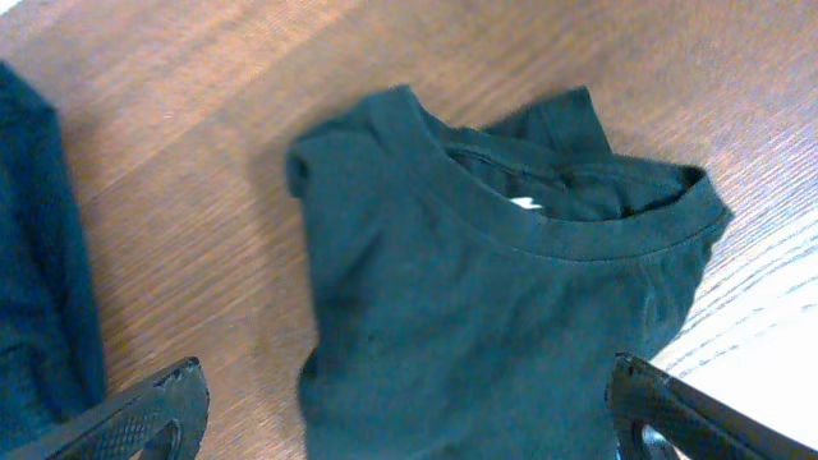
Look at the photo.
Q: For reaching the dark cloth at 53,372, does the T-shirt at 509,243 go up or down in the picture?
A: Down.
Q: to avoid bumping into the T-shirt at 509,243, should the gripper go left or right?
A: Left.
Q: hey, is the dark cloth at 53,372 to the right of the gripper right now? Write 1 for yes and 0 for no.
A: 0
